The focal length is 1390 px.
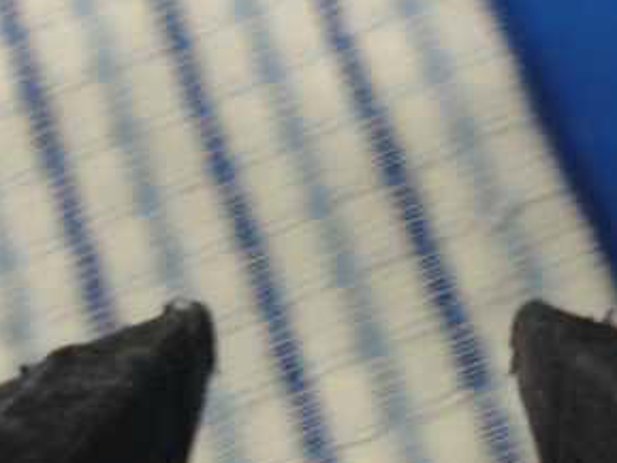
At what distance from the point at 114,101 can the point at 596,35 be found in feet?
0.293

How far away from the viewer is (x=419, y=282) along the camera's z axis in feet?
0.808

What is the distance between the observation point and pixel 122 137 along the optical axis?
0.258 meters

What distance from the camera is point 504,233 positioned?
0.809 ft

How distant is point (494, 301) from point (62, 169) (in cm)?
8.3

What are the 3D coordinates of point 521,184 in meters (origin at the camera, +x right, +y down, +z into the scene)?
(0.038, -0.008, 0.248)

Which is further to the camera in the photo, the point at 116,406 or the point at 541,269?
the point at 541,269

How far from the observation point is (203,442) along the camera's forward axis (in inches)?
9.53

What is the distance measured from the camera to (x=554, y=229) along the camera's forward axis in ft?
0.806

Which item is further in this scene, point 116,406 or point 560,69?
point 560,69

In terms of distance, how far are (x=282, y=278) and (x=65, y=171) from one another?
0.045 meters

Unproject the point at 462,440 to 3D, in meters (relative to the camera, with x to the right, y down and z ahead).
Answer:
(0.026, 0.036, 0.238)

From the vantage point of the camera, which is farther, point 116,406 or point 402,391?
point 402,391

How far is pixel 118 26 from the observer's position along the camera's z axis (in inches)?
10.35

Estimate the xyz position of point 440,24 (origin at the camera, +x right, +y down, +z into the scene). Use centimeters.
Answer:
(2.4, -3.8, 25.7)

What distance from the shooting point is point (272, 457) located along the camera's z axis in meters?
0.240

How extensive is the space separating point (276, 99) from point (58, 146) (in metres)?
0.041

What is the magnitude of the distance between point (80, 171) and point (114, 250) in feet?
0.054

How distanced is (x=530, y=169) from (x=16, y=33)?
0.327 feet

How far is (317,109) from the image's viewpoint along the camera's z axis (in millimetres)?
256

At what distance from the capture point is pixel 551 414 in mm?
137
